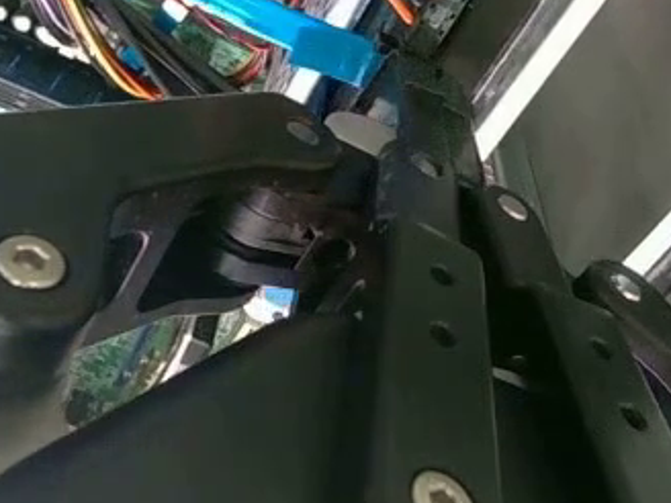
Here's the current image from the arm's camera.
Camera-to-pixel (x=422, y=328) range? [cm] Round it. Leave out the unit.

8

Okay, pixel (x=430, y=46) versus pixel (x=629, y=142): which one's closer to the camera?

pixel (x=430, y=46)

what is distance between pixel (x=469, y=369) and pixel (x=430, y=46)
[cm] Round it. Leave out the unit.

9

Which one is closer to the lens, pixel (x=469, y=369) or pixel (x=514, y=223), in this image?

pixel (x=469, y=369)

